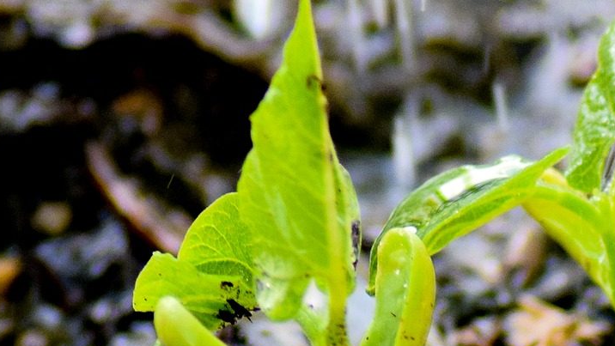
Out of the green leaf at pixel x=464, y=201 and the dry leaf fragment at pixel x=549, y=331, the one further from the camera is the dry leaf fragment.
